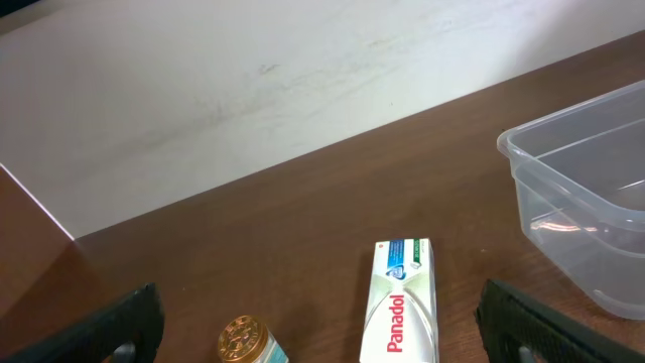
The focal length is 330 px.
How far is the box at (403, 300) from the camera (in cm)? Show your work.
Real size ≈ 5.1 cm
Endpoints: (368, 300), (434, 300)
Size in the image = 434 - 368 = 66 px
Depth = focal length * real size / size in the image = 330 * 5.1 / 66 = 25.5 cm
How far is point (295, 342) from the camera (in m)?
0.288
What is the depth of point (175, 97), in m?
0.567
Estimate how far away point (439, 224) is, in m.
0.350
